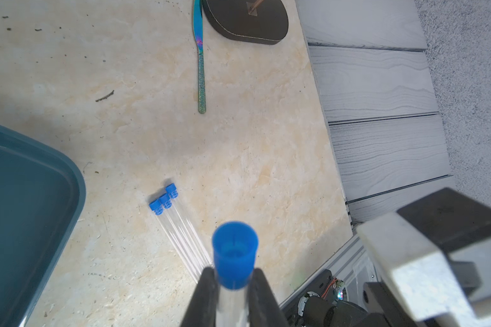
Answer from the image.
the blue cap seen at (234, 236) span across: 1.4 cm
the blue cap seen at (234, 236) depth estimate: 7.7 cm
